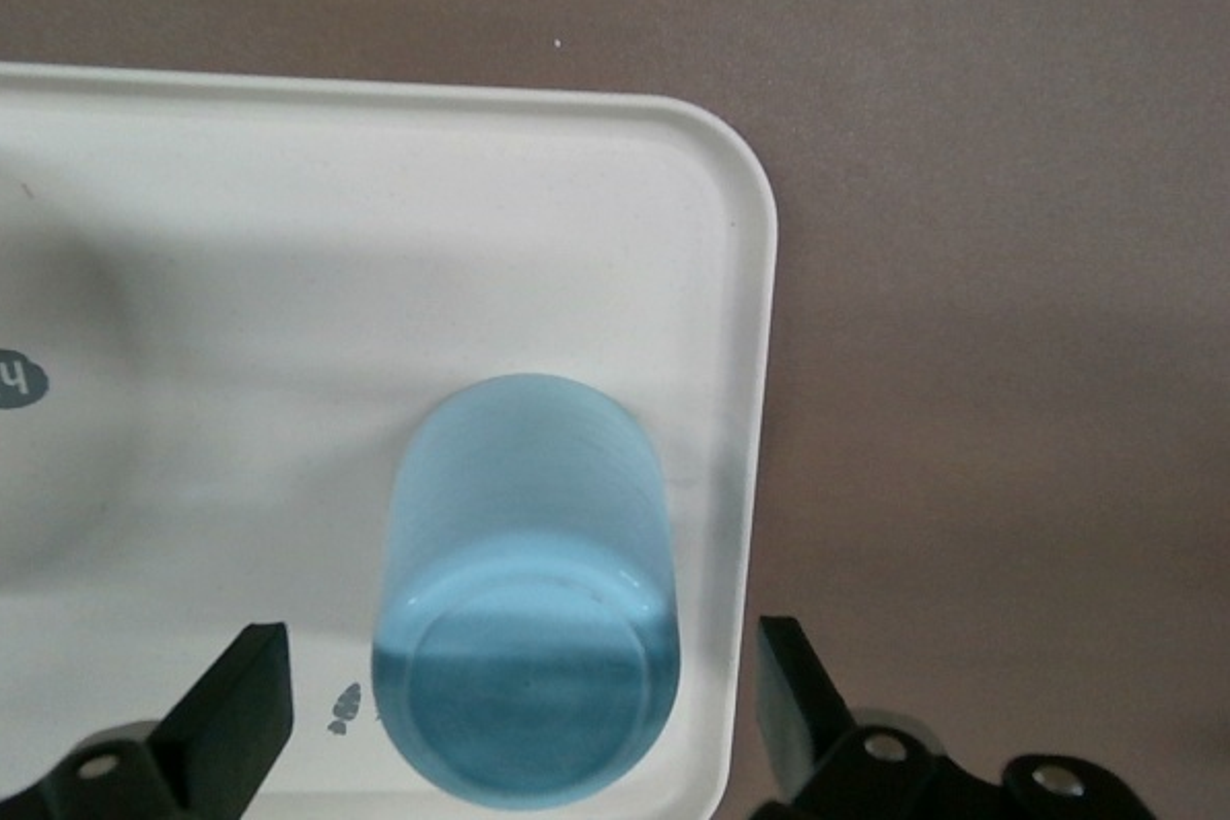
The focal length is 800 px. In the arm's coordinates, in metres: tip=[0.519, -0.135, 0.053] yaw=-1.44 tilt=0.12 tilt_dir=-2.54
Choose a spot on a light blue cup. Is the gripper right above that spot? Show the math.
Light blue cup: at (526, 645)
Going straight down, the gripper lands at: (527, 636)
Error right in the picture ~ 0.001 m
Error up in the picture ~ 0.015 m
Picture right, in the arm's axes = (cos(yaw), sin(yaw)) = (cos(-1.44), sin(-1.44)) = (0.130, -0.991)
Picture up, in the arm's axes = (-sin(yaw), cos(yaw)) = (0.991, 0.130)
Move = error right * picture right + error up * picture up = 0.001 * (0.130, -0.991) + 0.015 * (0.991, 0.130) = (0.015, 0.001) m
Target = tip + move = (0.519, -0.135) + (0.015, 0.001) = (0.534, -0.134) m
Length of the move = sqrt(0.015**2 + 0.001**2) = 0.015 m
Lined up (within 0.02 m)? 0.015 < 0.02, so yes
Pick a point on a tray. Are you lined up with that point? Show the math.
Tray: at (237, 275)
Going straight down, the gripper lands at: (527, 636)
Error right in the picture ~ -0.072 m
Error up in the picture ~ 0.069 m
Picture right, in the arm's axes = (cos(yaw), sin(yaw)) = (cos(-1.44), sin(-1.44)) = (0.130, -0.991)
Picture up, in the arm's axes = (-sin(yaw), cos(yaw)) = (0.991, 0.130)
Move = error right * picture right + error up * picture up = -0.072 * (0.130, -0.991) + 0.069 * (0.991, 0.130) = (0.059, 0.080) m
Target = tip + move = (0.519, -0.135) + (0.059, 0.080) = (0.578, -0.055) m
Length of the move = sqrt(0.059**2 + 0.080**2) = 0.099 m
Lined up (within 0.02 m)? 0.099 >= 0.02, so no
